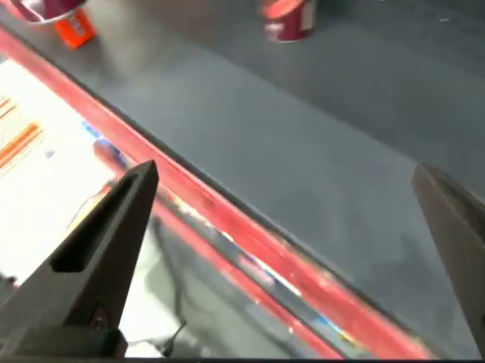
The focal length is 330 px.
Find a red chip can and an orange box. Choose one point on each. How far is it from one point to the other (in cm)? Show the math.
Red chip can: pixel (291, 23), depth ≈ 40.2 cm
Orange box: pixel (74, 28), depth ≈ 43.2 cm
Gap across the image ≈ 28.0 cm
Depth gap = 43.2 − 40.2 = 3.0 cm
Straight-line distance = √(gap across the image² + depth gap²) = √(28.0² + 3.0²) = 28.2 cm
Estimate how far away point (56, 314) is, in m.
0.066
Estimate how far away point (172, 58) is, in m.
0.424
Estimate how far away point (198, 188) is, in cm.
33.6
